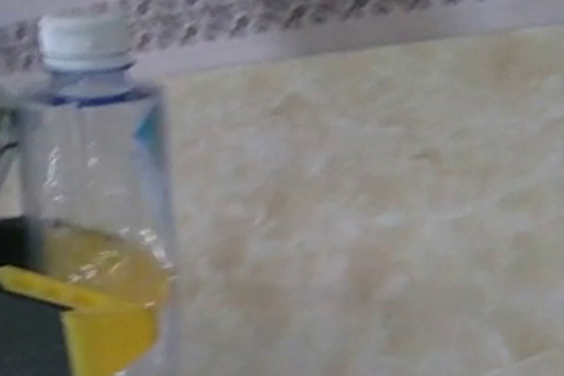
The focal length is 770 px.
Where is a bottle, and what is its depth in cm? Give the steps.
Location: (89, 122)
Endpoints: (30, 235), (170, 224)
Size in the image = √((170 - 30)² + (235 - 224)²) = 140 px
True size ≈ 5.8 cm
Depth = focal length · true size / size in the image = 770 · 5.8 / 140 = 31.9 cm
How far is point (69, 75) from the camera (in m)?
0.288
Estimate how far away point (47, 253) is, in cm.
32.2
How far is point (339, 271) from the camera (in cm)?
56.5
